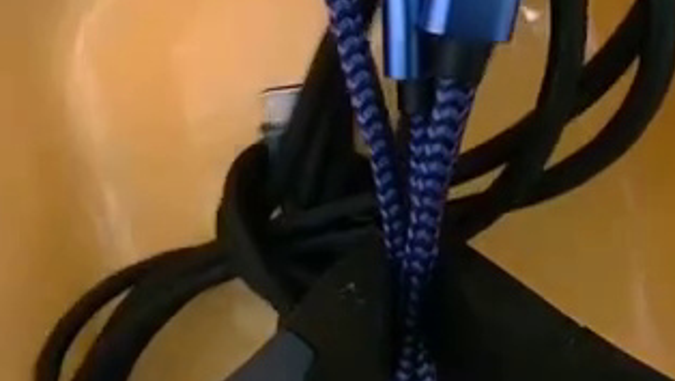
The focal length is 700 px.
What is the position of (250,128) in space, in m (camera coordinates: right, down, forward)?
(-0.019, -0.014, 0.151)

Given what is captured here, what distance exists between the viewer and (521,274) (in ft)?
0.47

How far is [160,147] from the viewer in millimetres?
157

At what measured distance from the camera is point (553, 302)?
0.14 metres

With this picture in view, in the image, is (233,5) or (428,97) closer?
(428,97)

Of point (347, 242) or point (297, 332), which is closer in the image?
point (297, 332)

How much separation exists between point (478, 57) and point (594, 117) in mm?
58

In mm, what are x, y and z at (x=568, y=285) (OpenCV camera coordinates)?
(47, 19, 142)

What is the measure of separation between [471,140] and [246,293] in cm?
6.1

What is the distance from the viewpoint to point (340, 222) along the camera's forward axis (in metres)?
0.13

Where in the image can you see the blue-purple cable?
(437, 147)

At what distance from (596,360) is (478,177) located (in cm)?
5.8

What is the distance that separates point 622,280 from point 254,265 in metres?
0.07

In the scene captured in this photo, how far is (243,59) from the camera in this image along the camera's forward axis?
0.491ft

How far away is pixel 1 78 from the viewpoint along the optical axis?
0.15 m

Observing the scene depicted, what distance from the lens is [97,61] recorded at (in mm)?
158

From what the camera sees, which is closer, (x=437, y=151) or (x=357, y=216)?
(x=437, y=151)

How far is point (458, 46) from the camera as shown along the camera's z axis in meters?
0.09
